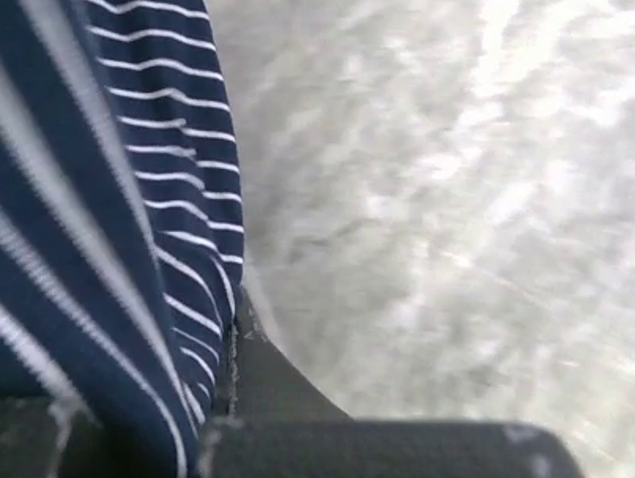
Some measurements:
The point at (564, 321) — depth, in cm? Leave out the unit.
31
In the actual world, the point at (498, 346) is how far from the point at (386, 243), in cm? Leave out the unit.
7
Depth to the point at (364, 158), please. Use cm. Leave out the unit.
32
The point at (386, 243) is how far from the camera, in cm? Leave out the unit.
31
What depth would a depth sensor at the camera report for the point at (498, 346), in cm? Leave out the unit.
30
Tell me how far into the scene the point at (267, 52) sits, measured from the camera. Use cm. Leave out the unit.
33
